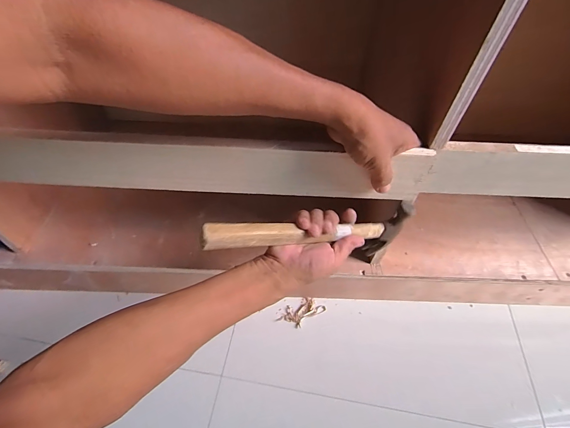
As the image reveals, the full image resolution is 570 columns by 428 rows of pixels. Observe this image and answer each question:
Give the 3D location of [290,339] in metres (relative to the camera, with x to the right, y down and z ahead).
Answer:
(0.011, 0.258, 0.630)

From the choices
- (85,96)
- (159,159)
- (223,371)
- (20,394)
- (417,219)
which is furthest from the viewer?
(417,219)

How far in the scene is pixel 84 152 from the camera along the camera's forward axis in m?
0.380

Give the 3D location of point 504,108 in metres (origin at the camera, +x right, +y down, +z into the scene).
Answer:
(0.571, -0.276, 0.799)

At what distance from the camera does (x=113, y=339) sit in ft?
1.011

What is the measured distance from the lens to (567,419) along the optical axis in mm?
555

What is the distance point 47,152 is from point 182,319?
0.884ft

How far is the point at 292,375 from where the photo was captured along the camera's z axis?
58.5 centimetres

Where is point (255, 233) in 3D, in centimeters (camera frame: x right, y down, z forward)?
(-3.6, 2.4, 37.2)

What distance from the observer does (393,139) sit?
345 mm

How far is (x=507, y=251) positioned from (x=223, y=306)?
23.92 inches

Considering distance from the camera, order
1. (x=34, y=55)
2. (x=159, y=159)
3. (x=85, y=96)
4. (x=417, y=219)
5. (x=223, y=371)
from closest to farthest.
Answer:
(x=34, y=55)
(x=85, y=96)
(x=159, y=159)
(x=223, y=371)
(x=417, y=219)

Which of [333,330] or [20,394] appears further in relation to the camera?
[333,330]

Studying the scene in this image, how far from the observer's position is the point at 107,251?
0.601m

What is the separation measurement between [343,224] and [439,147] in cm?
15.7

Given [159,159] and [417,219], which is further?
[417,219]

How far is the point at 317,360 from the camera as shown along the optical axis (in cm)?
60.2

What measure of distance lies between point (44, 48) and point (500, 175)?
0.498m

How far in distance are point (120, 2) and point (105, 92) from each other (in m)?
0.061

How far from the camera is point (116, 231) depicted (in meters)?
0.637

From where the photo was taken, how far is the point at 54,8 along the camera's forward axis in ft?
0.607

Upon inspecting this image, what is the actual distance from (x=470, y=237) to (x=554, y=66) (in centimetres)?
45.2

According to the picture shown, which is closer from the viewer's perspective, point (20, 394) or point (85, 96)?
point (85, 96)
